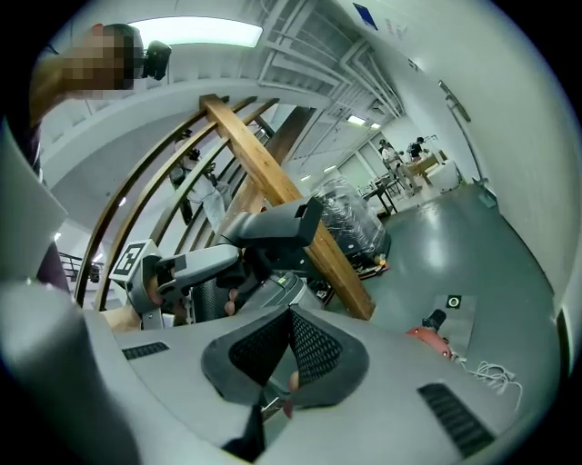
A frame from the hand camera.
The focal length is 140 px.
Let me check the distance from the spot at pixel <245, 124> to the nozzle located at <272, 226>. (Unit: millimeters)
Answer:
1264
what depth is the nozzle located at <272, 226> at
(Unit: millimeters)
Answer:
136
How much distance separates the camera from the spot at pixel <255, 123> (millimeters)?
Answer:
2760
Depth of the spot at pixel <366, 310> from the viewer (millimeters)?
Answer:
845
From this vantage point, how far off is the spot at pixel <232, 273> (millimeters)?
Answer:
146
